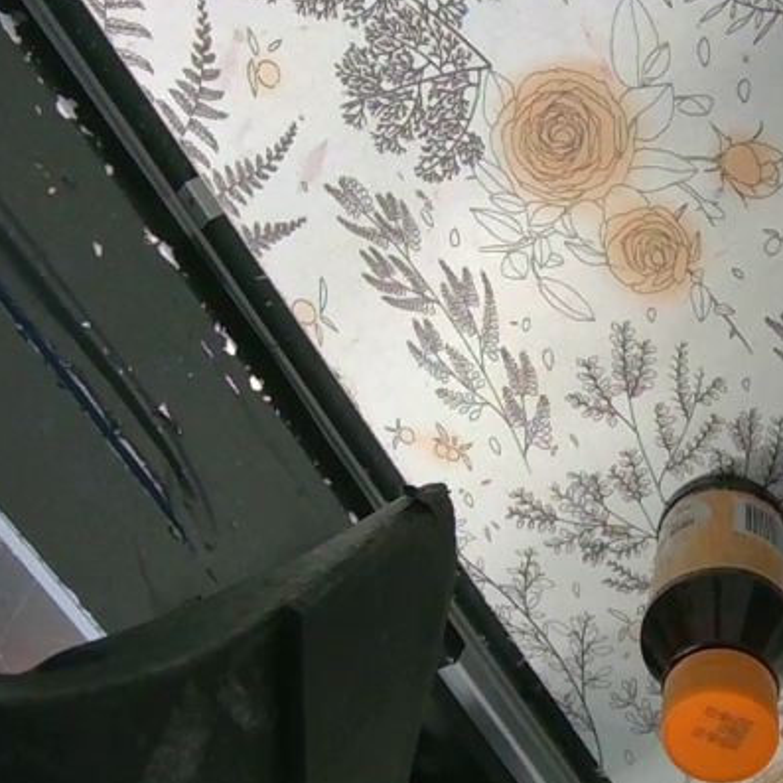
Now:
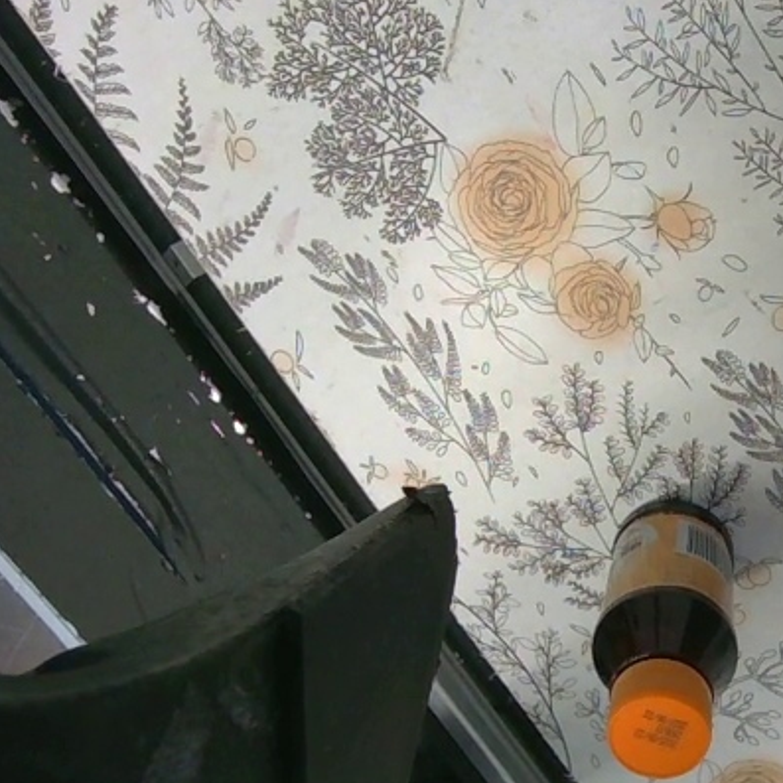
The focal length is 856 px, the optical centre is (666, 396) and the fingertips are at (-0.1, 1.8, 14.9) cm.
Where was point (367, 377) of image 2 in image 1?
[396, 331]
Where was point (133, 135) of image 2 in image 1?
[146, 55]
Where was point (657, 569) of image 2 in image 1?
[712, 549]
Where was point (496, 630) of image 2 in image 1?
[527, 611]
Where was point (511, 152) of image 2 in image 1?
[563, 82]
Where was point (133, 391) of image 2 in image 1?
[141, 341]
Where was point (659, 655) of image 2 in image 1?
[719, 645]
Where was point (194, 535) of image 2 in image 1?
[204, 500]
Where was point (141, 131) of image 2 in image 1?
[155, 51]
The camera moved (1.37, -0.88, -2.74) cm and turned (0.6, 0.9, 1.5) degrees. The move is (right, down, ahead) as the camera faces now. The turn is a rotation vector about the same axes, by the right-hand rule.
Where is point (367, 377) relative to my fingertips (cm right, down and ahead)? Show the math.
In image 1: (396, 331)
Lens distortion: small
Without the rotation = (396, 331) rotated by (-0.6, -0.9, -1.5) degrees = (380, 347)
Disparity in y = 347 - 377 = -30 px
Pixels from centre = 347 - 396 = -49 px
Depth = (focal length · move down - pixels from centre · move ahead) / disparity = (856 · (-0.88) - (-49) · (-2.74)) / (-30) = (-753.28 - 134.26) / (-30) = -887.54 / (-30) = 29.6 cm
Right of the camera = (x - centre x) · depth / focal length = (367 - 666) · 29.6 / 856 = -10.3 cm
Down from the camera = (y - centre y) · depth / focal length = (377 - 396) · 29.6 / 856 = -0.7 cm
Offset = (right, down, depth) - fingertips = (-10.3, -0.7, 29.6) - (-0.1, 1.8, 14.9) = (-10.2, -2.5, 14.7) cm
If I closed now, would that point be between the fingertips? no
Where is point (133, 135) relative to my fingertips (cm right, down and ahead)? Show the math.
In image 1: (146, 55)
Lens distortion: small
Without the rotation = (146, 55) rotated by (-0.6, -0.9, -1.5) degrees = (121, 76)
Disparity in y = 76 - 135 = -59 px
Pixels from centre = 76 - 396 = -320 px
Depth = (focal length · move down - pixels from centre · move ahead) / disparity = (856 · (-0.88) - (-320) · (-2.74)) / (-59) = (-753.28 - 876.8) / (-59) = -1630.08 / (-59) = 27.6 cm
Right of the camera ≈ -17.4 cm
Down from the camera ≈ -8.5 cm
Offset = (right, down, depth) - fingertips = (-17.4, -8.5, 27.6) - (-0.1, 1.8, 14.9) = (-17.3, -10.3, 12.7) cm
If I closed now, would that point be between the fingertips? no
